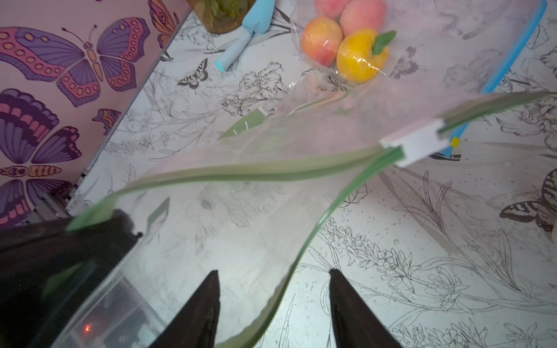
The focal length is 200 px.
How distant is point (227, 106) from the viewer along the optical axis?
15.99 inches

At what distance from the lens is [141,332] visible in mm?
332

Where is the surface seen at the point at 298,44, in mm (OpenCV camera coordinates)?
(49, -236, 392)

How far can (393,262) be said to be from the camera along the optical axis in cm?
26.5

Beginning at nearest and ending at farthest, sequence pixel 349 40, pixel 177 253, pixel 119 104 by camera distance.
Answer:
pixel 349 40 → pixel 177 253 → pixel 119 104

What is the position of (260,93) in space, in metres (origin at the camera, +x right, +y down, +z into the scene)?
(-0.025, -0.144, 0.391)

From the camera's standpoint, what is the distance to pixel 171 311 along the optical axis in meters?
0.328

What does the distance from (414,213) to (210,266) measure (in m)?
0.323

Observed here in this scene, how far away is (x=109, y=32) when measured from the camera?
466 mm

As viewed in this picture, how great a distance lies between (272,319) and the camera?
28.1 cm

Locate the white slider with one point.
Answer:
(418, 144)

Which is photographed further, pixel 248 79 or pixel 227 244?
pixel 248 79

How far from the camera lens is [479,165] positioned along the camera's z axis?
26.7 centimetres

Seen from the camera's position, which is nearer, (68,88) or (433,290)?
(433,290)

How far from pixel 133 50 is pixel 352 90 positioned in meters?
0.569

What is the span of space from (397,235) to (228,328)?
0.280 meters

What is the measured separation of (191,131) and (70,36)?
321 mm

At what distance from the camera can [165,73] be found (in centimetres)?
48.6
